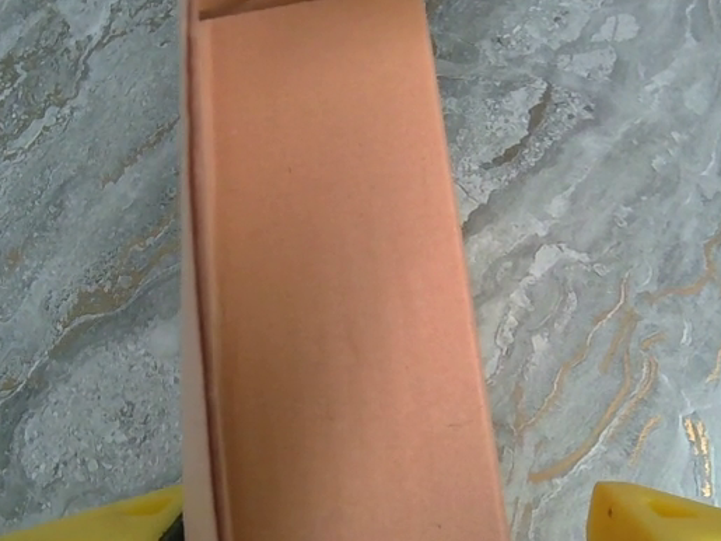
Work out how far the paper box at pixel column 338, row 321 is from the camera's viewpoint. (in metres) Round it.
0.07
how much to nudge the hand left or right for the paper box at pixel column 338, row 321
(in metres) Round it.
left by 0.01
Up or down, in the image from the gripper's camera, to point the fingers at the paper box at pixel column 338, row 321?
up
